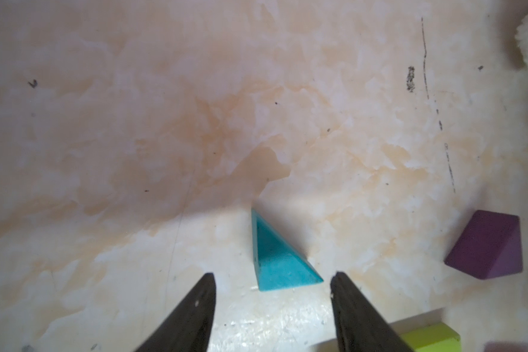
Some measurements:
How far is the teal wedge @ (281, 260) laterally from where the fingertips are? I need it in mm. 5 mm to the right
